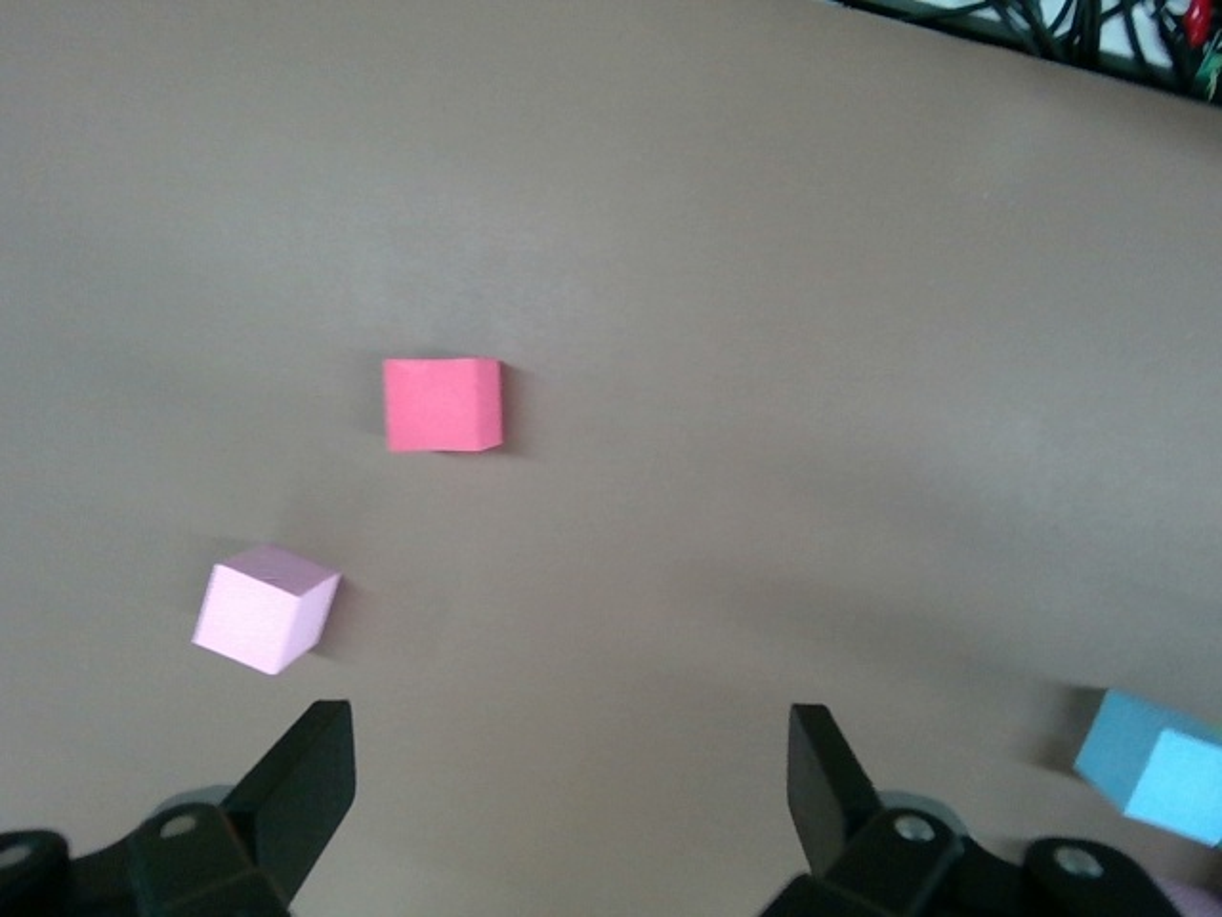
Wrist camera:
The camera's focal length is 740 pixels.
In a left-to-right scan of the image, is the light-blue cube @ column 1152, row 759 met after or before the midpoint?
After
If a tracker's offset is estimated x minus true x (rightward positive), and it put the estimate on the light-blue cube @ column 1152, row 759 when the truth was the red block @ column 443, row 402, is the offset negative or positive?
Positive
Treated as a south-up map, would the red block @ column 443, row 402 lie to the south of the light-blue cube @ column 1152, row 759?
Yes
